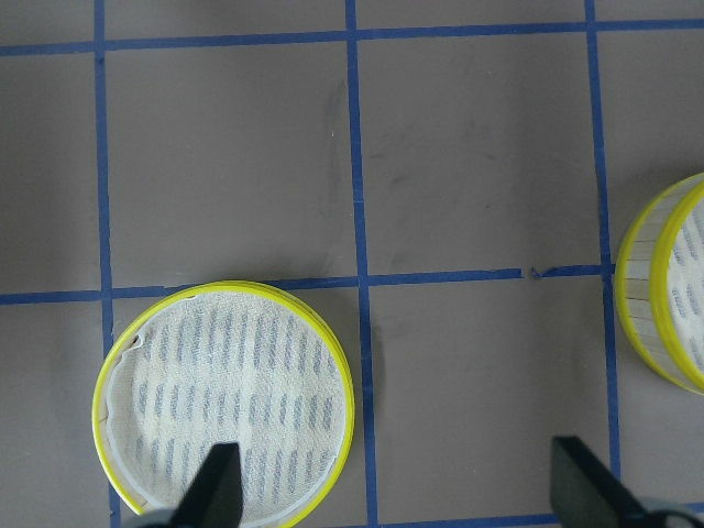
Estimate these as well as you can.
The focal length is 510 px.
**Question:** I'd like to know which is nearer the camera: the spot at pixel (x=562, y=466) or the spot at pixel (x=65, y=271).
**Answer:** the spot at pixel (x=562, y=466)

**Question:** Estimate the distance between the camera and the spot at pixel (x=659, y=227). (in centimeters)
**Answer:** 45.5 centimeters

**Question:** What is the distance between the spot at pixel (x=143, y=81) and the spot at pixel (x=47, y=84), measured point to point, in centimeters?
**Answer:** 9.1 centimeters

**Question:** What's the camera's distance to the spot at pixel (x=541, y=451), in centimeters?
**Answer:** 49.2 centimeters

**Question:** What's the depth of the spot at pixel (x=312, y=409) in this frame, in centimeters?
**Answer:** 46.0 centimeters

**Question:** the depth at the spot at pixel (x=47, y=84), in centimeters?
**Answer:** 48.4 centimeters

